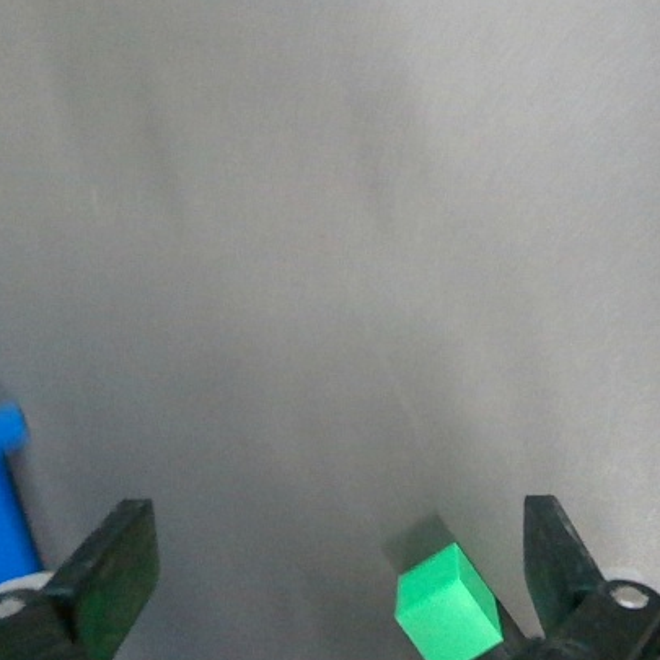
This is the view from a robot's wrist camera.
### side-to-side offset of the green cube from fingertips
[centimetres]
right by 3.7

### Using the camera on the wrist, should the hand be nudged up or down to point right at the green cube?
down

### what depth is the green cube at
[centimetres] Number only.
25.6

